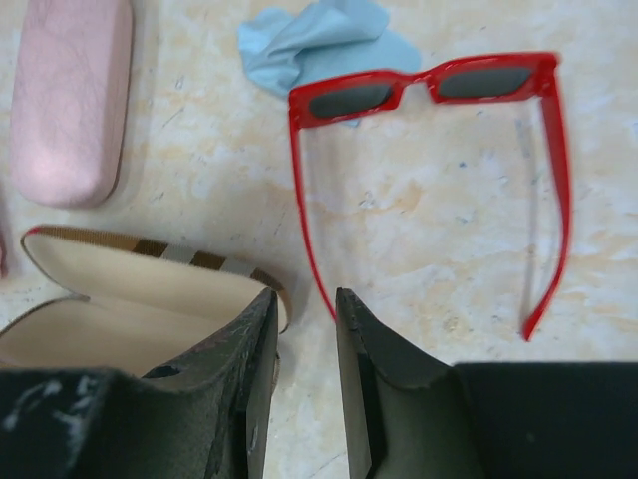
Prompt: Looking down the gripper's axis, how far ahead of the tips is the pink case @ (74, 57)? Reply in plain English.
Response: Along where the gripper points, the separation between its tips and the pink case @ (74, 57) is 16.3 centimeters.

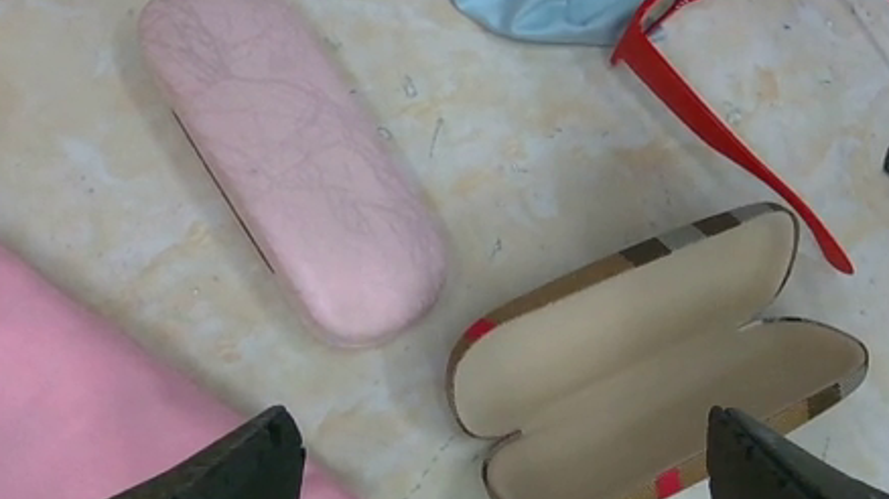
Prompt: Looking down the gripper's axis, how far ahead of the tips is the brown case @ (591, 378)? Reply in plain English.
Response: Along where the gripper points, the separation between its tips and the brown case @ (591, 378) is 11.3 centimeters.

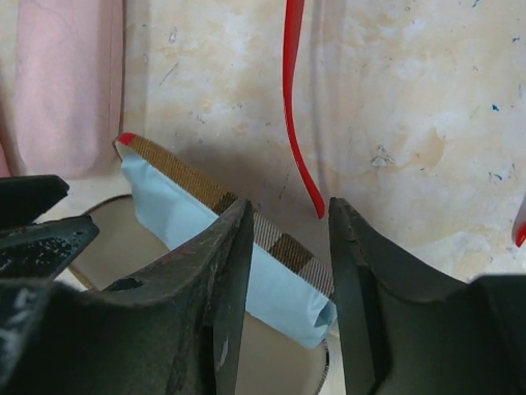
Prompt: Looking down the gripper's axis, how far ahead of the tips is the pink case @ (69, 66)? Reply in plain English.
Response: Along where the gripper points, the separation between its tips and the pink case @ (69, 66) is 11.4 centimeters.

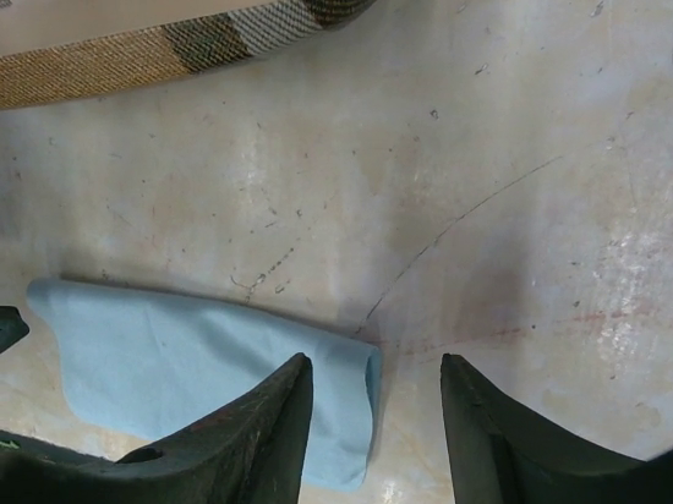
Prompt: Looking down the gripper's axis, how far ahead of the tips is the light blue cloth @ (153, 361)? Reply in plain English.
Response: Along where the gripper points, the separation between its tips and the light blue cloth @ (153, 361) is 2.0 centimeters.

